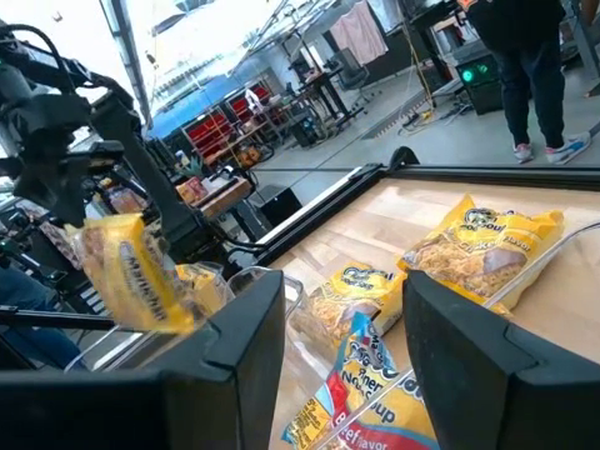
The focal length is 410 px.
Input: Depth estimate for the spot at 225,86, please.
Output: 5.01 m
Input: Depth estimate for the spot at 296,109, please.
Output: 5.19 m
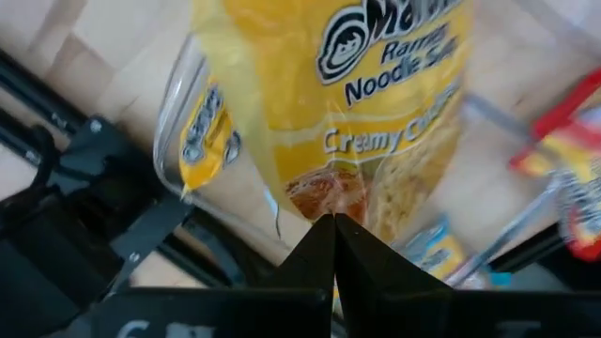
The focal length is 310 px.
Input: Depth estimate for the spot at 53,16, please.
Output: 0.26 m
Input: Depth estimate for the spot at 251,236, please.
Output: 0.35 m
